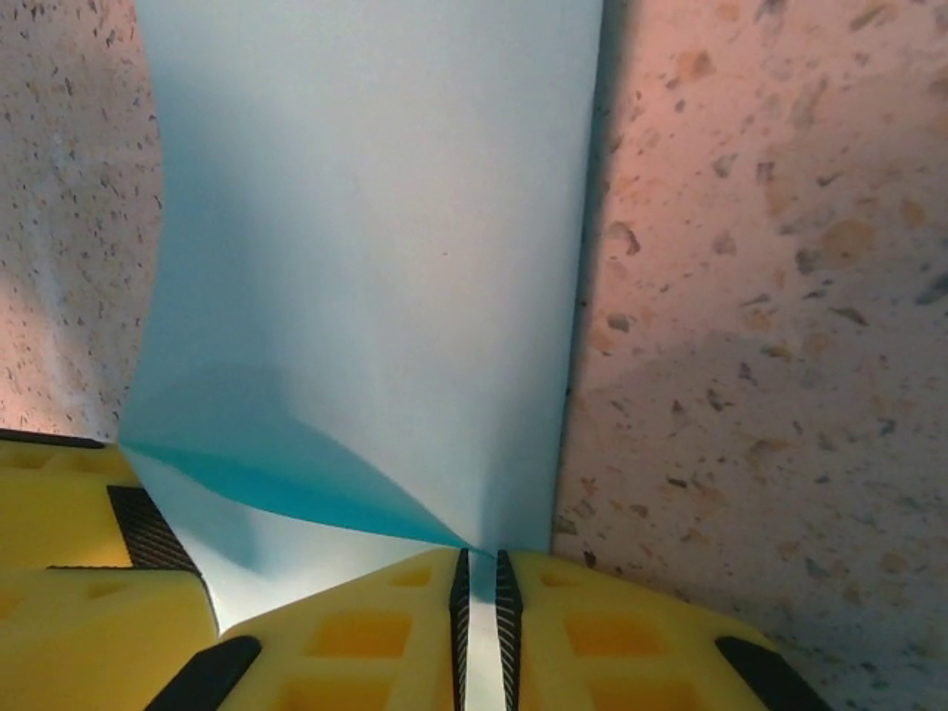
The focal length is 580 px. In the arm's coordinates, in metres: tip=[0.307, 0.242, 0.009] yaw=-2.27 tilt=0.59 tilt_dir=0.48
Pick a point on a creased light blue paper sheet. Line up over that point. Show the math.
Creased light blue paper sheet: pixel (353, 366)
Spot straight below the gripper: (488, 572)
Error right in the picture ≈ -0.025 m
Error up in the picture ≈ 0.031 m
Picture right, in the arm's axes = (cos(yaw), sin(yaw)) = (cos(-2.27), sin(-2.27)) = (-0.644, -0.765)
Picture up, in the arm's axes = (-sin(yaw), cos(yaw)) = (0.765, -0.644)
Move = error right × picture right + error up × picture up = -0.025 × (-0.644, -0.765) + 0.031 × (0.765, -0.644) = (0.040, -0.001) m
Goal = tip + move = (0.307, 0.242) + (0.040, -0.001) = (0.347, 0.241) m
Length of the move = √(0.040² + (-0.001)²) = 0.040 m
Lined up already (within 0.02 m)? 0.040 ≥ 0.02, so no
